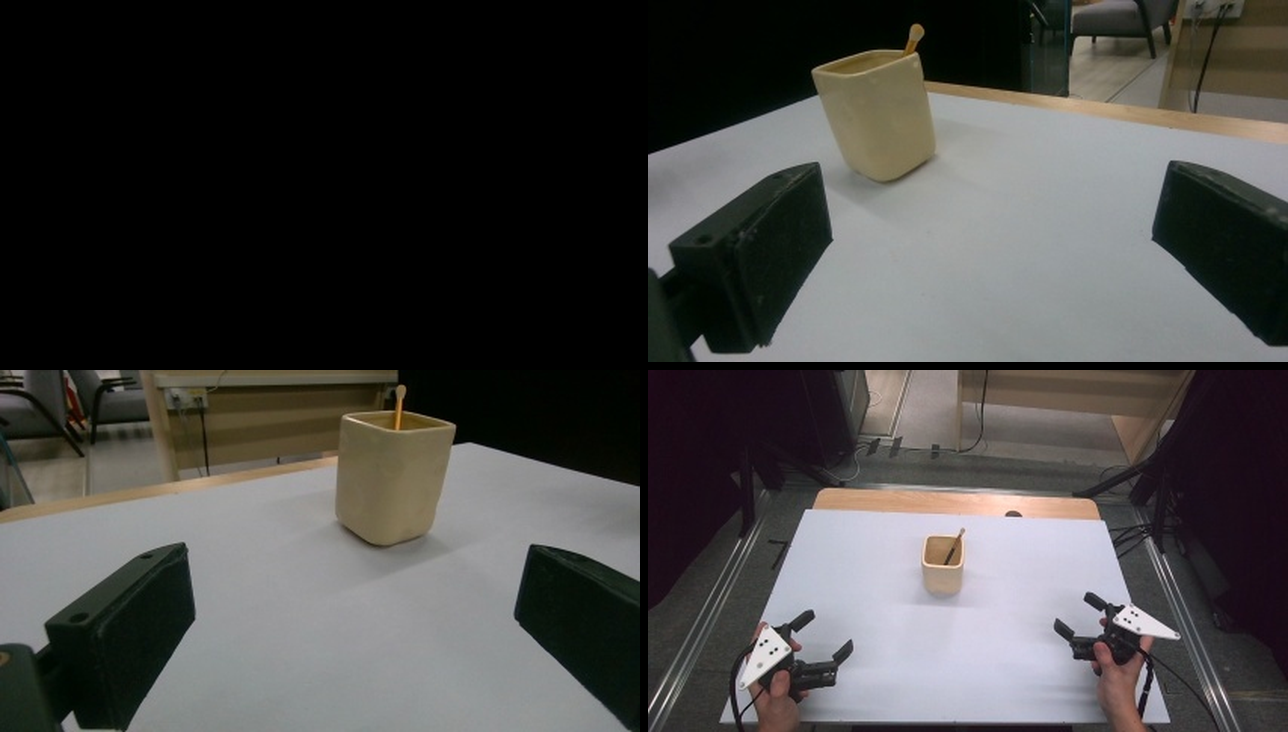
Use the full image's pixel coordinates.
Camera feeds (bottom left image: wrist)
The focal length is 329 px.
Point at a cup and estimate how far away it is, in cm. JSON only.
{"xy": [393, 476], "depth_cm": 27.9}
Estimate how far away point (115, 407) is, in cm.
294.8
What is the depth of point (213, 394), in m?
1.481
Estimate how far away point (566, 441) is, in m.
0.744
